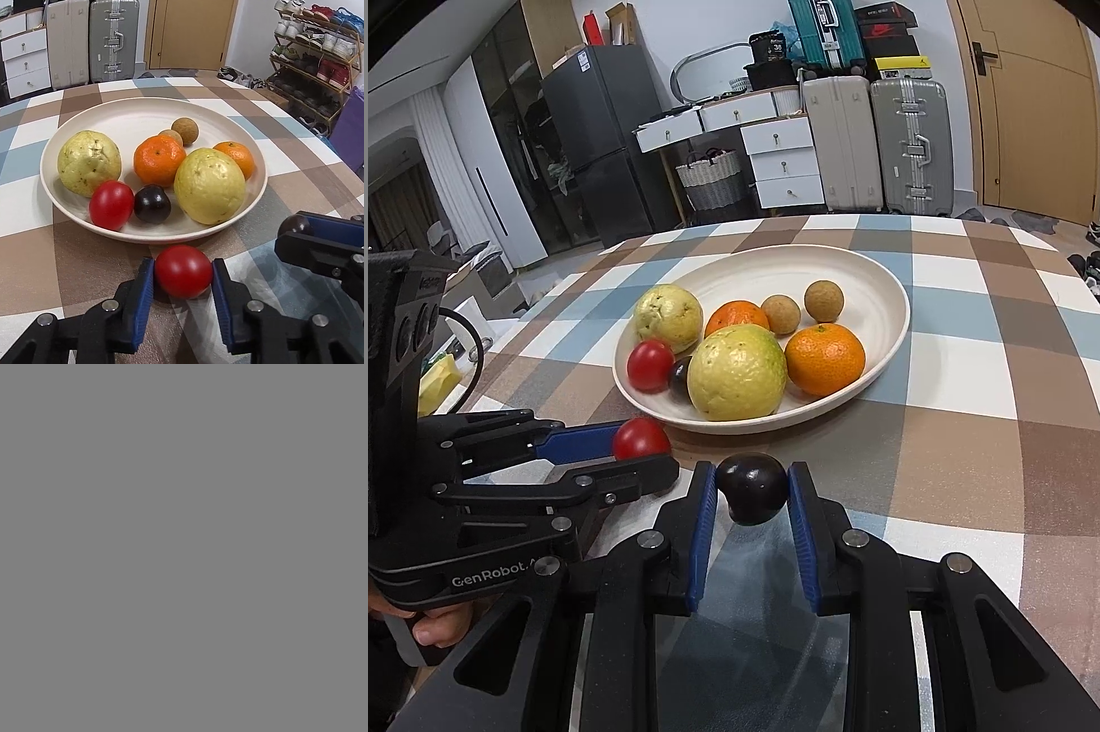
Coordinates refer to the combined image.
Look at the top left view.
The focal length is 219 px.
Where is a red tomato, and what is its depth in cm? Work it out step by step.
Location: (183, 277)
Edge pixels: (154, 272), (212, 272)
Apparent size = 212 - 154 = 58 px
Actual size ~ 3.0 cm
Distance from the camera = focal length * actual size / apparent size = 219 * 3.0 / 58 = 11.3 cm
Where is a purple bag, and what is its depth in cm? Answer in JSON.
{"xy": [359, 126], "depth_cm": 90.4}
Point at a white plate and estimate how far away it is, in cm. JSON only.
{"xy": [154, 112], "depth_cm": 24.5}
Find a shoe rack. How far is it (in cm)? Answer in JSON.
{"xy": [313, 66], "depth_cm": 107.0}
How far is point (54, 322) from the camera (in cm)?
6.4
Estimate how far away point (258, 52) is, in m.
1.674
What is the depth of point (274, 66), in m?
1.407
